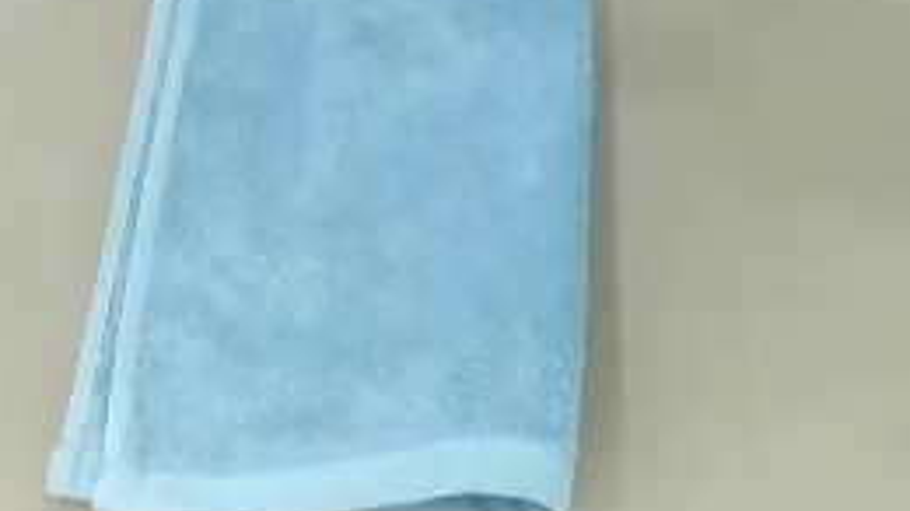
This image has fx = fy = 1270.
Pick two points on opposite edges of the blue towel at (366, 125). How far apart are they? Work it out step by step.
Actual span ≈ 17.6 cm
Edge pixels: (133, 120), (591, 131)
Span in the image = sqrt((591 - 133)^2 + (131 - 120)^2) = 458 px
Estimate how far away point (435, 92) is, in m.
0.467
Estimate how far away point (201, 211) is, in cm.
45.0
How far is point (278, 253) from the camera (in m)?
0.440
